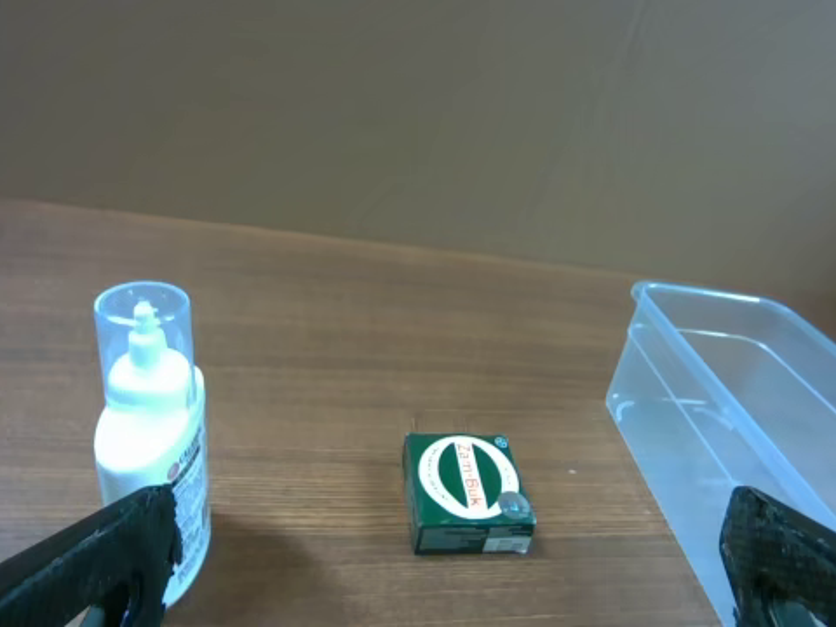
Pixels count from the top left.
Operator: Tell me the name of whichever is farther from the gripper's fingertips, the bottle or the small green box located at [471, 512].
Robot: The small green box.
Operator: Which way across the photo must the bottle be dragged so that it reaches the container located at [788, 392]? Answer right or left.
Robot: Right.
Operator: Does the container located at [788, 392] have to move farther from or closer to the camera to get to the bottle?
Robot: Closer.
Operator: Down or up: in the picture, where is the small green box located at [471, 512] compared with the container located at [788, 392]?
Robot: Down.
